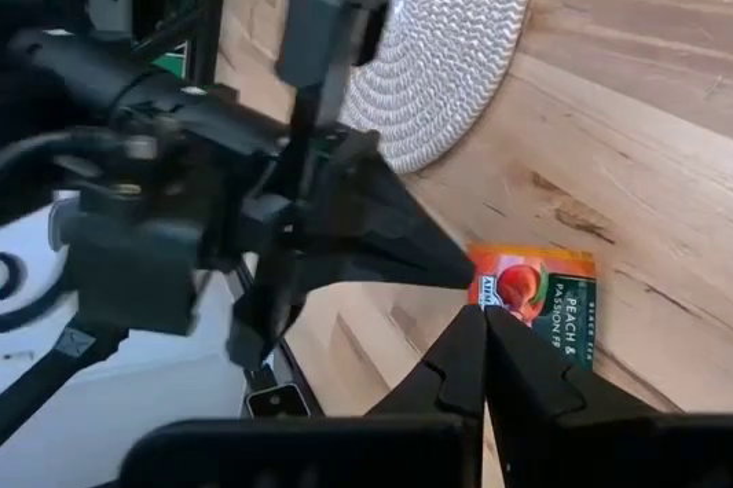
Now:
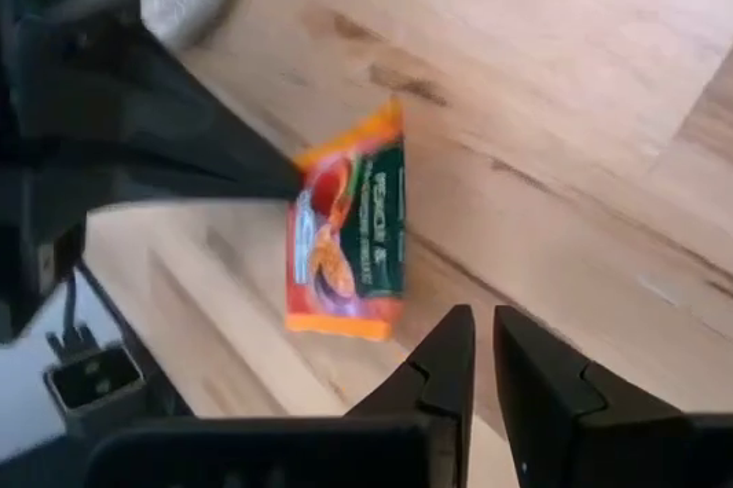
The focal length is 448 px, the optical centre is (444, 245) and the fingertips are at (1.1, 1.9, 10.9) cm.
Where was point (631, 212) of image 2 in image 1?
out of view
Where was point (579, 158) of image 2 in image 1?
[715, 293]
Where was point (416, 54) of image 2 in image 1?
[592, 207]
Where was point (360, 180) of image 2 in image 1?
[551, 293]
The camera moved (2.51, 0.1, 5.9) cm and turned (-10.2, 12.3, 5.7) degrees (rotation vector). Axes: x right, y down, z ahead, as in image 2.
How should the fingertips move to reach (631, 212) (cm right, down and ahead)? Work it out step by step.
Same point in image 1: out of view, so can't triangulate
Estimated depth ≈ 9.9 cm
Right of the camera = (x - centre x) * depth / focal length = (631 - 444) * 9.9 / 448 = 4.1 cm
Down from the camera = (y - centre y) * depth / focal length = (212 - 245) * 9.9 / 448 = -0.7 cm
Offset = (right, down, depth) - fingertips = (4.1, -0.7, 9.9) - (1.1, 1.9, 10.9) = (3.0, -2.6, -1.0) cm
Is that point where the fingertips would close? no
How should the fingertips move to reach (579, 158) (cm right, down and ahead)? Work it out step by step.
Same point in image 1: (715, 293)
Lens distortion: small
Without the rotation = (715, 293) rotated by (10.2, -12.3, -5.7) degrees = (597, 192)
Parallax in y = 192 - 158 = 34 px
Pixels from centre = 192 - 245 = -53 px
Depth = (focal length * move down - pixels from centre * move ahead) / parallax = (448 * 0.1 - (-53) * 5.9) / 34 = (44.8 - (-312.7)) / 34 = 357.5 / 34 = 10.5 cm
Right of the camera = (x - centre x) * depth / focal length = (579 - 444) * 10.5 / 448 = 3.2 cm
Down from the camera = (y - centre y) * depth / focal length = (158 - 245) * 10.5 / 448 = -2.0 cm
Offset = (right, down, depth) - fingertips = (3.2, -2.0, 10.5) - (1.1, 1.9, 10.9) = (2.1, -3.9, -0.4) cm
Is that point where the fingertips would close? no
